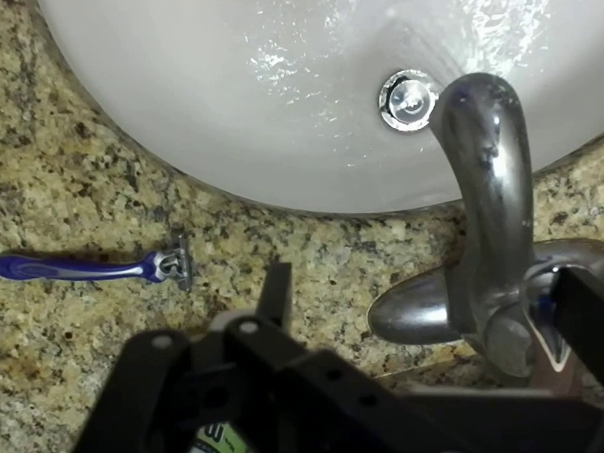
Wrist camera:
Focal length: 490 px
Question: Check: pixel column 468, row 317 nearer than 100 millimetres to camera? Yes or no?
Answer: no

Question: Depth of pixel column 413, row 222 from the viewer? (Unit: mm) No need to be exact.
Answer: 295 millimetres

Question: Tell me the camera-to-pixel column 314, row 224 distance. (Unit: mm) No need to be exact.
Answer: 299 millimetres

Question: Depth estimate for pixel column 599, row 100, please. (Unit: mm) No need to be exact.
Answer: 279 millimetres

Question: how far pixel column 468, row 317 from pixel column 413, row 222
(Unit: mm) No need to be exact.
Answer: 65 millimetres

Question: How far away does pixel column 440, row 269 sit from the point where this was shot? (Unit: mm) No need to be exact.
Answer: 300 millimetres

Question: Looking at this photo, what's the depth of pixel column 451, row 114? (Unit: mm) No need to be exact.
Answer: 215 millimetres

